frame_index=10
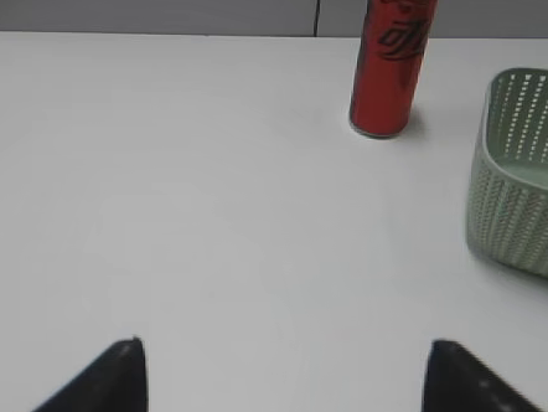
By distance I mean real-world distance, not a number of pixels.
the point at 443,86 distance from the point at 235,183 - 10 in.
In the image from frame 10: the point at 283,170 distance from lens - 20 in.
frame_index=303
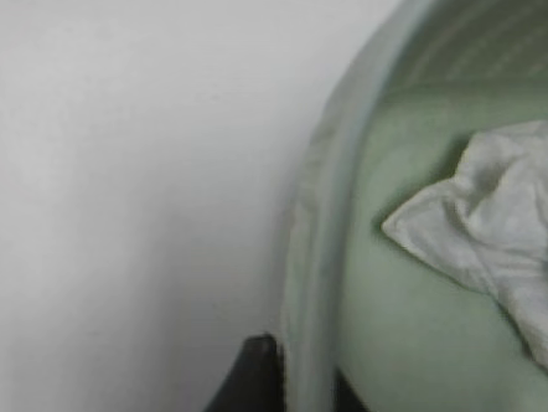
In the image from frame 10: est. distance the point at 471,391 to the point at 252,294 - 12 in.
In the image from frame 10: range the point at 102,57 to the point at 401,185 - 13 in.
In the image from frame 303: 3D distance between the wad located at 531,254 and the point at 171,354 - 5 in.
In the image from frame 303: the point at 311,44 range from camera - 9 in.
